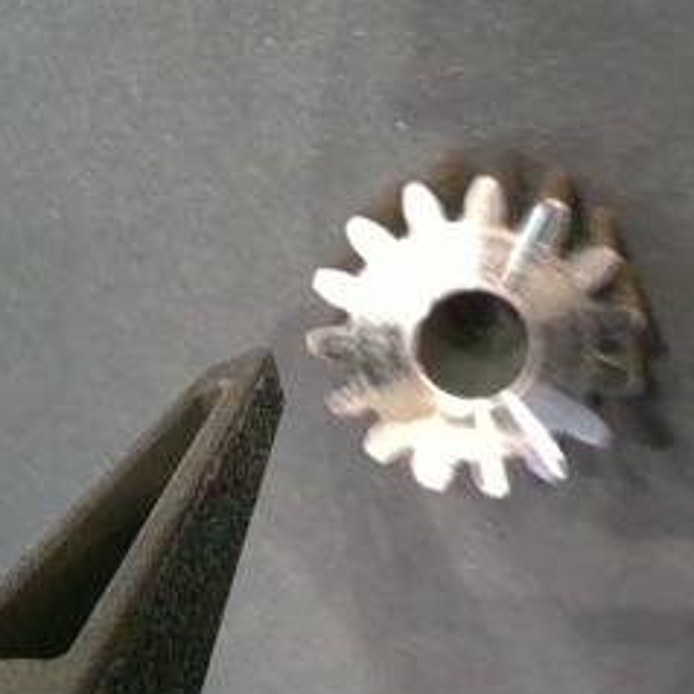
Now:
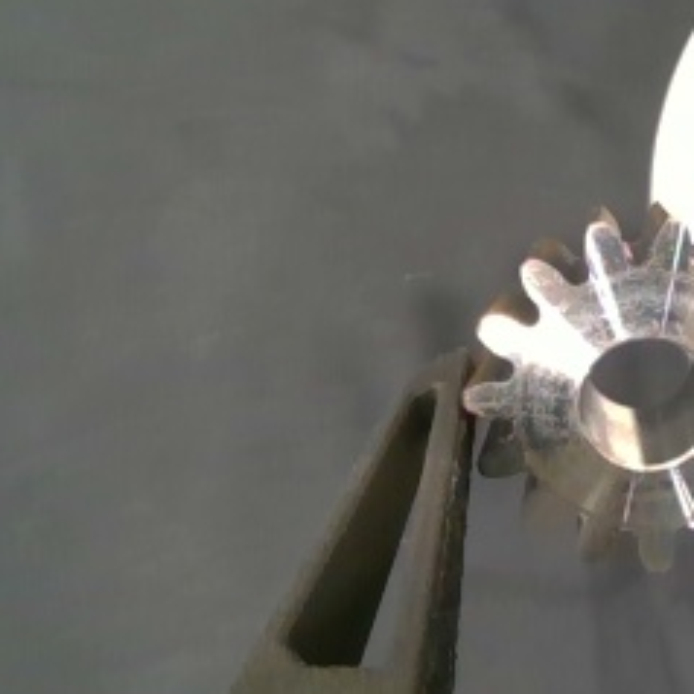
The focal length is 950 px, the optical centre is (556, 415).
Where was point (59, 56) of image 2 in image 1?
out of view
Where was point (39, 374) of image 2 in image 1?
out of view
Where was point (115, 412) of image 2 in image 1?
[609, 44]
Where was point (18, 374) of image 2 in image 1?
out of view
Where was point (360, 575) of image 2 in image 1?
on the gripper
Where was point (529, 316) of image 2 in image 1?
moved
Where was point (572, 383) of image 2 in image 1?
moved
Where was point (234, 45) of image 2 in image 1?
out of view
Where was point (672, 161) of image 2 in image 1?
out of view
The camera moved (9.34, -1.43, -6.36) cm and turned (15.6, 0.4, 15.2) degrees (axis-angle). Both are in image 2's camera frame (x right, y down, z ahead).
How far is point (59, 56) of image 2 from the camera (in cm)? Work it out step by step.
Same point in image 1: out of view, so can't triangulate
Estimated depth ≈ 19.7 cm
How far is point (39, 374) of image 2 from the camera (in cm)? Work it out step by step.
Same point in image 1: out of view, so can't triangulate
Estimated depth ≈ 20.4 cm
